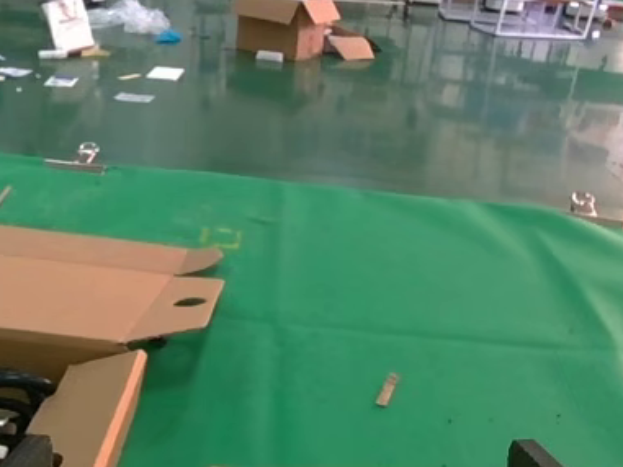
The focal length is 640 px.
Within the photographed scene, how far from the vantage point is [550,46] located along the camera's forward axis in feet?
15.60

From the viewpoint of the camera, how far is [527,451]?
0.495ft

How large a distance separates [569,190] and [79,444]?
2.67m

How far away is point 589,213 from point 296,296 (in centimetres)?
38.7

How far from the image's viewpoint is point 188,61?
148.78 inches

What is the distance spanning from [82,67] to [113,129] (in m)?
0.95

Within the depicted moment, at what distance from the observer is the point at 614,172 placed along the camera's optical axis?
9.625 ft

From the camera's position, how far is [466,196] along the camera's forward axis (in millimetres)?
2597

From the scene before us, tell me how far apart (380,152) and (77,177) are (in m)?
2.28

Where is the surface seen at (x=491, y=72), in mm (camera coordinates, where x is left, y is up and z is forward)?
(-1128, 1023, 4114)

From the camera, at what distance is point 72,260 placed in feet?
1.80

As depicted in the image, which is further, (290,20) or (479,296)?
(290,20)

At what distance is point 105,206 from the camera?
658mm

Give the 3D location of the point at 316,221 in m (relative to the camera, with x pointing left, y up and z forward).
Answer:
(-0.004, 0.014, 0.674)

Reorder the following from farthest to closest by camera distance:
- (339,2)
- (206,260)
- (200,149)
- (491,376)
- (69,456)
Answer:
(339,2)
(200,149)
(206,260)
(491,376)
(69,456)

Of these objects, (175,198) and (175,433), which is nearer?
(175,433)

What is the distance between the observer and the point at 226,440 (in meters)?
0.41

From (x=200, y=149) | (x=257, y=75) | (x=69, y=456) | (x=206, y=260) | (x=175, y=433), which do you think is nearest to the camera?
(x=69, y=456)

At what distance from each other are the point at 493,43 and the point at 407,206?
14.334 feet

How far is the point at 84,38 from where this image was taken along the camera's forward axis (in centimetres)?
371.7

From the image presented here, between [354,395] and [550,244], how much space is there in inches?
12.60

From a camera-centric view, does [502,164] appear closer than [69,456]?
No

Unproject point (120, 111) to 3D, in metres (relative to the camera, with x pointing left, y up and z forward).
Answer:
(0.932, 0.593, 3.013)
